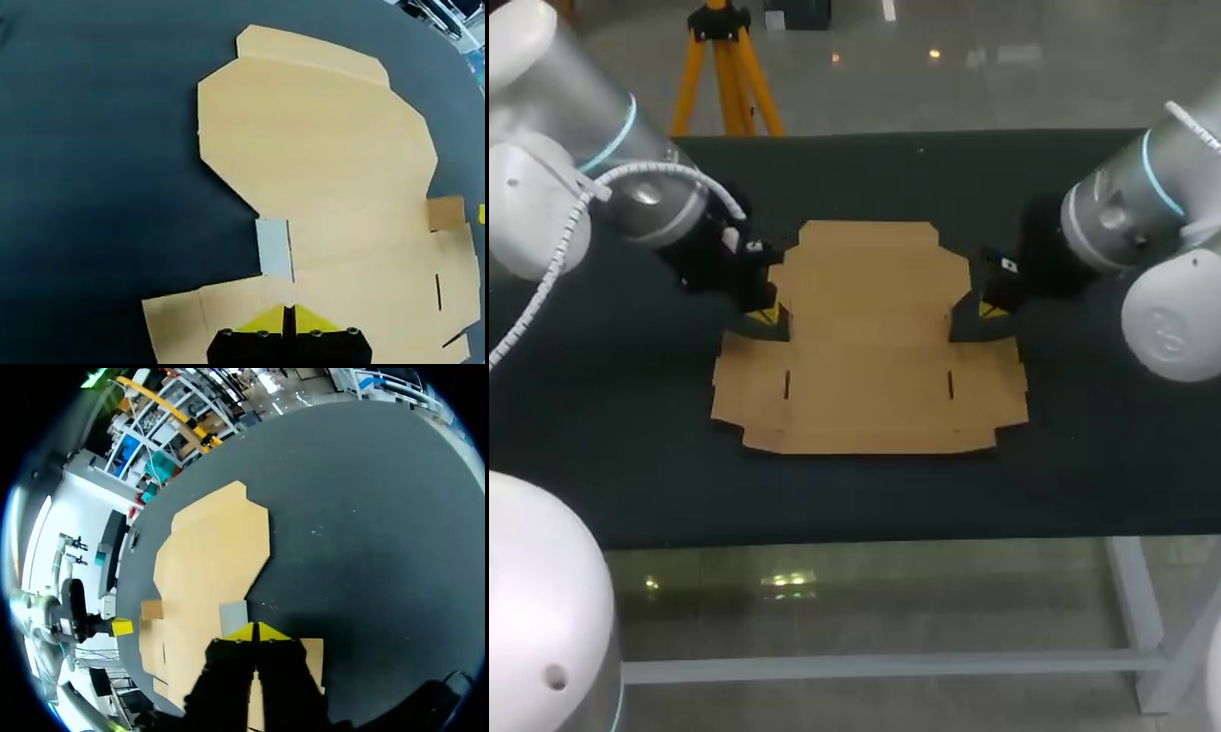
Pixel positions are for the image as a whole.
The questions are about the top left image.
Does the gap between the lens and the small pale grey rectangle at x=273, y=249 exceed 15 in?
no
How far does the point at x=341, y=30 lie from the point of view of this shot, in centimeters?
27.2 cm
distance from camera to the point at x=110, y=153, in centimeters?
16.0 cm
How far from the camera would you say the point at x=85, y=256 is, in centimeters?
13.7 cm
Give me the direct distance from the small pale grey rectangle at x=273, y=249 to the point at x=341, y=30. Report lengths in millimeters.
280 mm
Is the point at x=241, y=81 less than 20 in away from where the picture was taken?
yes
